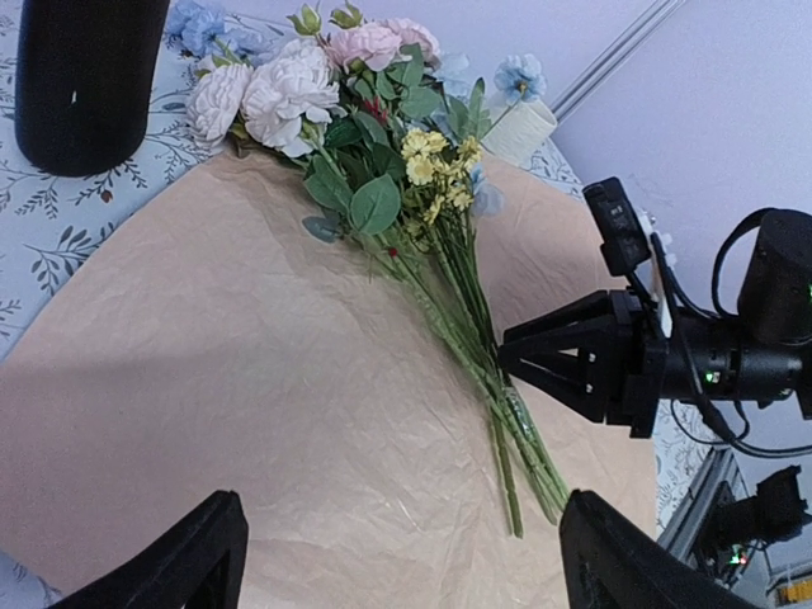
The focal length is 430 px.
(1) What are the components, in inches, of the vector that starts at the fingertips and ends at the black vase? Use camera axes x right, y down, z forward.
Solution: (-6.2, -6.9, 2.3)
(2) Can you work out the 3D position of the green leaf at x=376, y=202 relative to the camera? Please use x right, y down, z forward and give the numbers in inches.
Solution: (-0.7, -2.5, 10.8)
